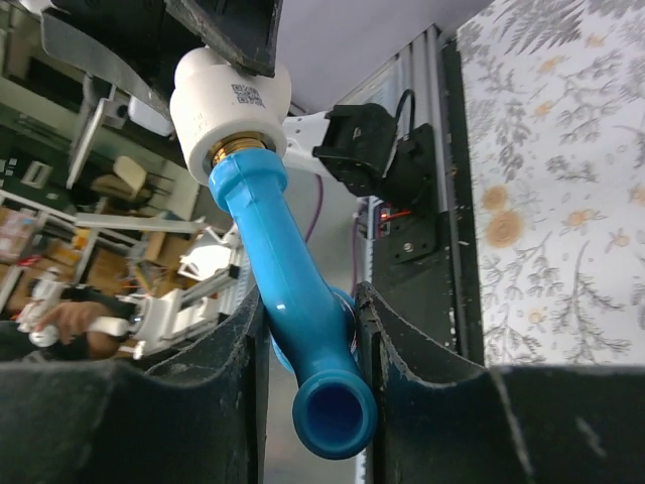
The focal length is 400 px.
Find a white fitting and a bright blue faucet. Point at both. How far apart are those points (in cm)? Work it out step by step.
White fitting: pixel (218, 103), depth ≈ 13.2 cm
Bright blue faucet: pixel (335, 405), depth ≈ 9.8 cm
Difference across the image ≈ 9.5 cm
Depth difference = 13.2 − 9.8 = 3.4 cm
Total distance = √(difference across the image² + depth difference²) = √(9.5² + 3.4²) = 10.1 cm
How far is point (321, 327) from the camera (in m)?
0.108
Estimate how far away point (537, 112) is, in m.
0.414
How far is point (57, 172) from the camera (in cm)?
354.7
